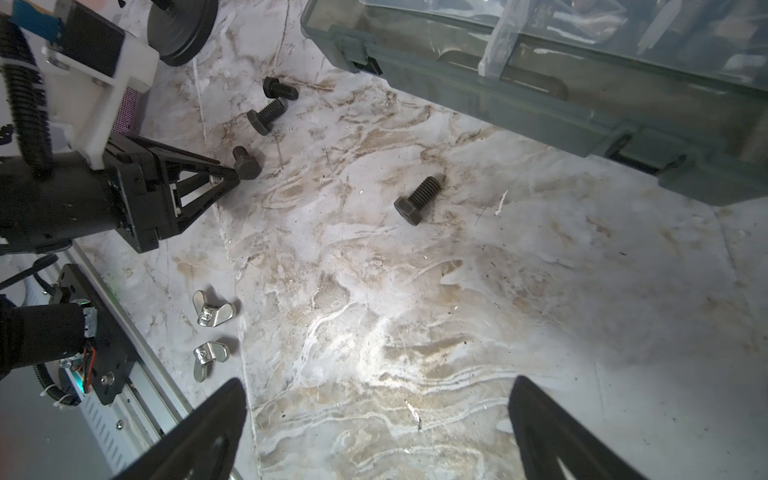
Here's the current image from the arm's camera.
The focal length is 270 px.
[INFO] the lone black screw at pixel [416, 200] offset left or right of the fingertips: 26 mm to the right.
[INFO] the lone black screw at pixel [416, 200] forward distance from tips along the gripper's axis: 125 mm.
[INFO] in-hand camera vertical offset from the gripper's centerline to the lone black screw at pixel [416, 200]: 23 mm up.
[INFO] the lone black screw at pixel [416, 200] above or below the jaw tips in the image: Above.
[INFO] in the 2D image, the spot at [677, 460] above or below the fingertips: Below.
